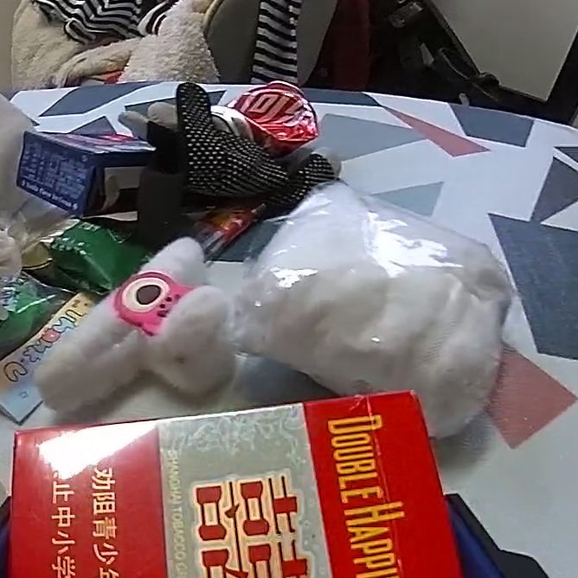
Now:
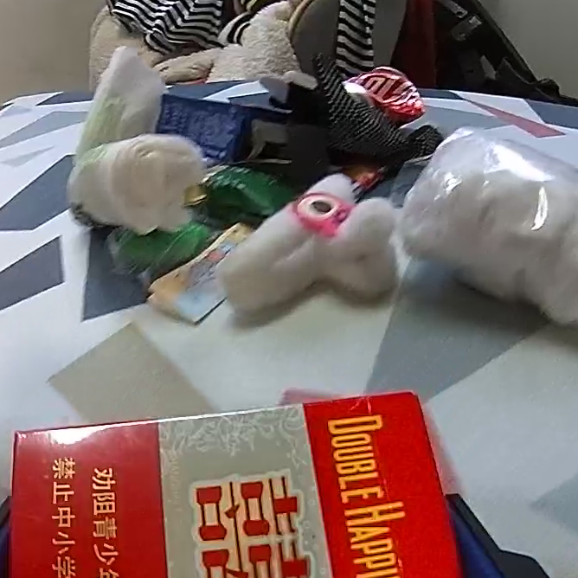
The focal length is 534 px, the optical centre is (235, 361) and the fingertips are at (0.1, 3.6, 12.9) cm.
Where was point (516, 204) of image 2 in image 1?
[356, 311]
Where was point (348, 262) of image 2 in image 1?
[168, 362]
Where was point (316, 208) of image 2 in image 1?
[142, 295]
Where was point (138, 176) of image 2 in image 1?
out of view
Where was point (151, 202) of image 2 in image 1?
out of view
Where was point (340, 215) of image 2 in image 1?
[164, 307]
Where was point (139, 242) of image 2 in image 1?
out of view
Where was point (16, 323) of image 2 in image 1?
out of view
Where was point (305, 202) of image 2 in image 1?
[132, 287]
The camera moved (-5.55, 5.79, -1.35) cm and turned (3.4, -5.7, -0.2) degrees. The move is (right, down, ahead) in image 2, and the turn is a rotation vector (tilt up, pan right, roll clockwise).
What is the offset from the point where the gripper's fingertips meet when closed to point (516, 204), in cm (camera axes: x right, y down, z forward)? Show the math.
Same point in image 1: (356, 311)
Lens distortion: too large to triangulate
Depth ≈ 19.1 cm
Right of the camera ≈ 11.6 cm
Down from the camera ≈ -6.5 cm
Offset = (right, down, depth) - fingertips = (11.6, -6.5, 19.1) - (0.1, 3.6, 12.9) = (11.5, -10.1, 6.2) cm
Is that point where the fingertips would close? no
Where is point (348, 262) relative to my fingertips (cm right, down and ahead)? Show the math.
Same point in image 1: (168, 362)
Lens distortion: small
Without the rotation = (168, 362) rotated by (-3.4, 5.7, 0.2) degrees = (221, 393)
Parallax in y = 393 - 262 = 131 px
Pixels from centre = 393 - 361 = 32 px
Depth = (focal length · move down - pixels from centre · move ahead) / parallax = (534 · 5.79 - 32 · (-1.35)) / 131 = (3091.86 - (-43.2)) / 131 = 3135.06 / 131 = 23.9 cm
Right of the camera ≈ 5.2 cm
Down from the camera ≈ -4.6 cm
Offset = (right, down, depth) - fingertips = (5.2, -4.6, 23.9) - (0.1, 3.6, 12.9) = (5.1, -8.2, 11.0) cm
Is that point where the fingertips would close? no
